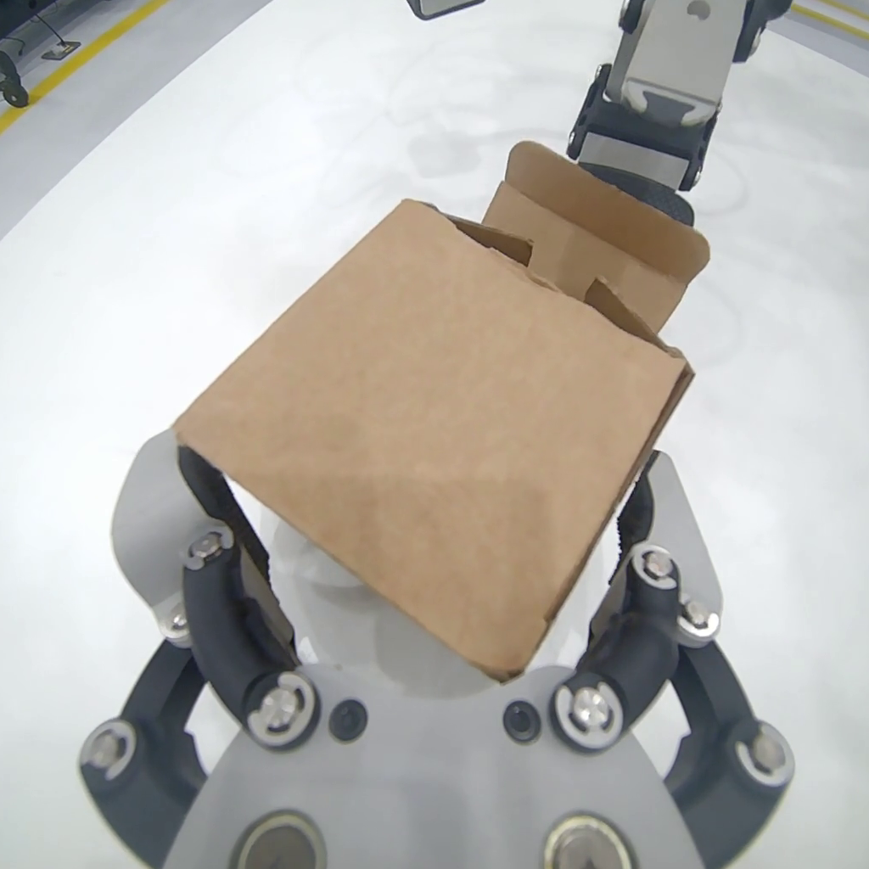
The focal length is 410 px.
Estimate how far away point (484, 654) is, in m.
0.075
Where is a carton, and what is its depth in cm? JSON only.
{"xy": [440, 439], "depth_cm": 8.2}
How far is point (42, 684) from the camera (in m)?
0.123
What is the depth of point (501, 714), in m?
0.058
